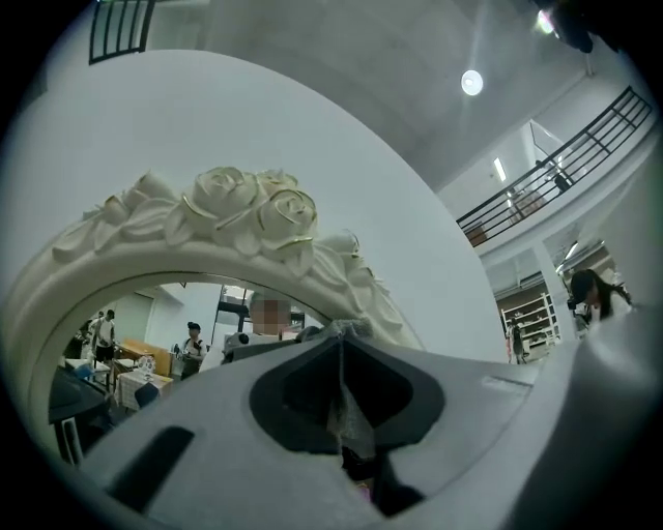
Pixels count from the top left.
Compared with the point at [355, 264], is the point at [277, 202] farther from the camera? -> Nope.
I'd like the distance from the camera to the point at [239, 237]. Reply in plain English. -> The point at [239, 237] lies at roughly 96mm from the camera.
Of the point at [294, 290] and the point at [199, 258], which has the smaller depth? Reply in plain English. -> From the camera's viewpoint, the closer of the point at [294, 290] and the point at [199, 258] is the point at [199, 258].
